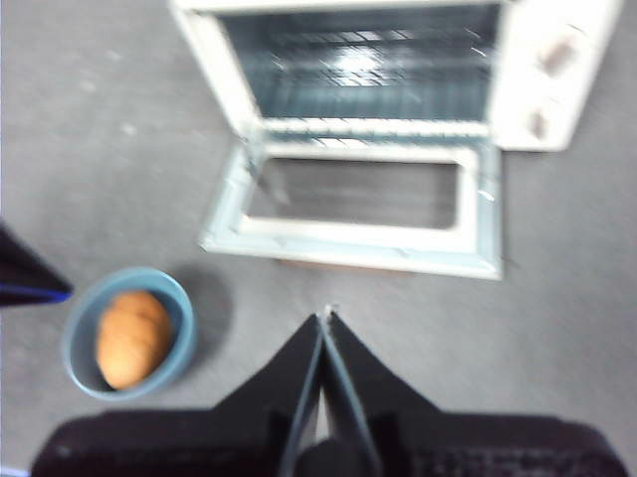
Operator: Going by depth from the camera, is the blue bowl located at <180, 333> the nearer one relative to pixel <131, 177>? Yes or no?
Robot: Yes.
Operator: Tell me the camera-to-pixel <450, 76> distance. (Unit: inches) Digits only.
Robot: 18.1
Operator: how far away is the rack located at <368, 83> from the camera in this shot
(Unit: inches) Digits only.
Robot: 19.3
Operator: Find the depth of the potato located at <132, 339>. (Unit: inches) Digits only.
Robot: 15.9
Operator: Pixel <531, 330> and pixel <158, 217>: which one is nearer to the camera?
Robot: pixel <531, 330>
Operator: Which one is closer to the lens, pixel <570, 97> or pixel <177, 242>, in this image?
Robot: pixel <570, 97>
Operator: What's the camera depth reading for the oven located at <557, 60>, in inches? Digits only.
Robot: 14.4
